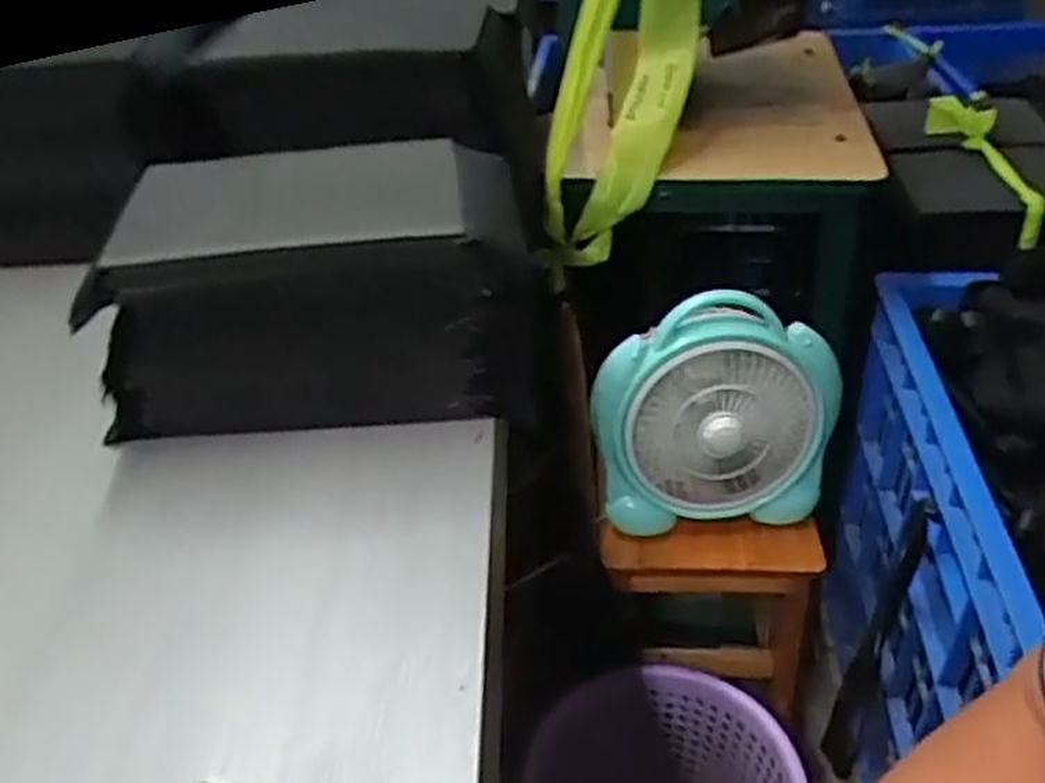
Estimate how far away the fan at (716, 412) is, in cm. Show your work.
Edge pixels: (590, 412), (839, 412)
Physical span: about 24.8 cm
Span in the image = 839 - 590 = 249 px
Focal length: about 920 px
Distance = focal length * physical span / span in the image = 920 * 24.8 / 249 = 91.6 cm
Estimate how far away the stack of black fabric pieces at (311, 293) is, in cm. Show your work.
Edge pixels: (69, 316), (551, 304)
Physical span: about 34.5 cm
Span in the image = sqrt((551 - 69)^2 + (316 - 304)^2) = 482 px
Distance = focal length * physical span / span in the image = 920 * 34.5 / 482 = 65.9 cm
